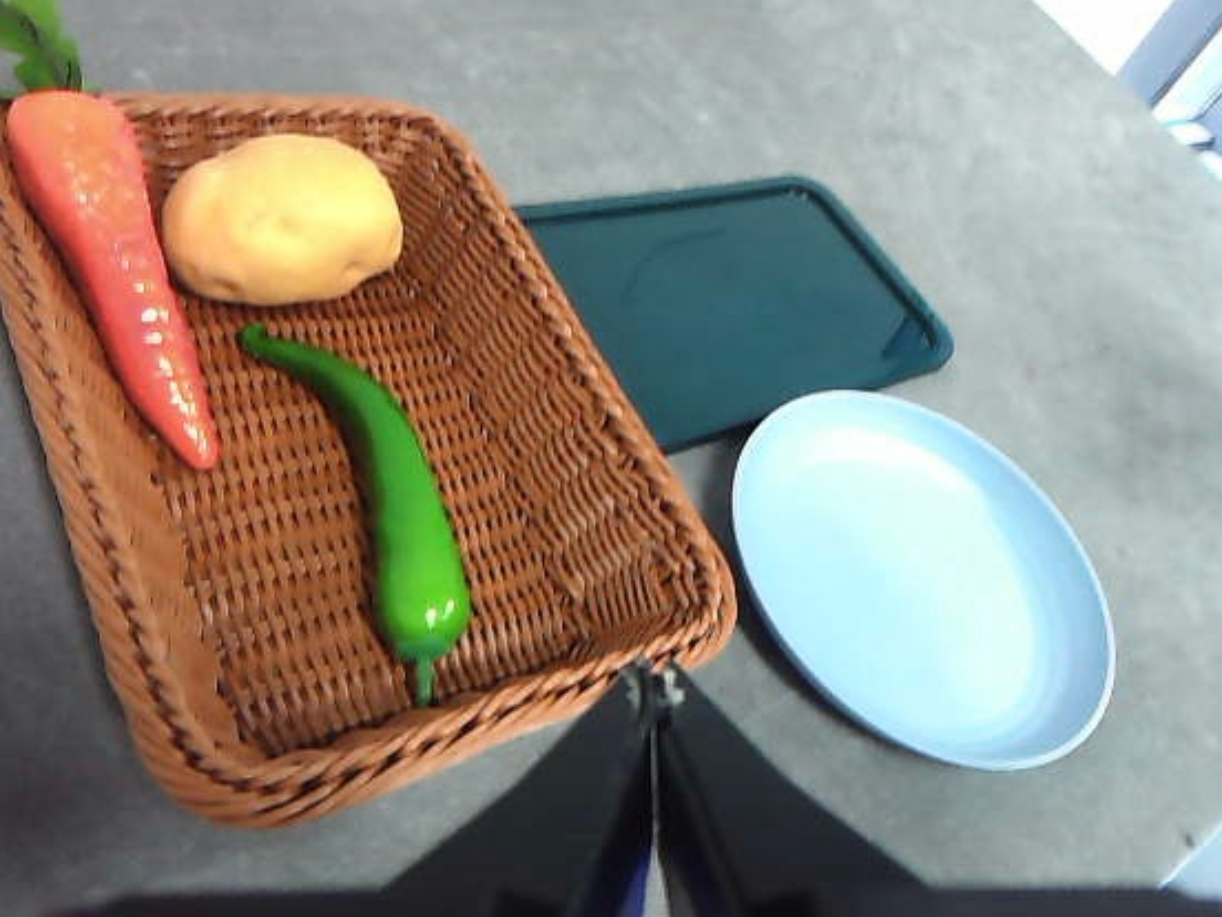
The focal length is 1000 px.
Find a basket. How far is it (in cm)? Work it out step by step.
Position in the image: (572, 514)
Opposite edges: (60, 501), (564, 295)
Apparent size = √((564 - 60)² + (501 - 295)²) = 544 px
True size ≈ 20.1 cm
Depth = focal length × true size / apparent size = 1000 × 20.1 / 544 = 36.9 cm
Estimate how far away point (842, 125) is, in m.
0.72
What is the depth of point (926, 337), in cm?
60.3
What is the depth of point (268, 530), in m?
0.36
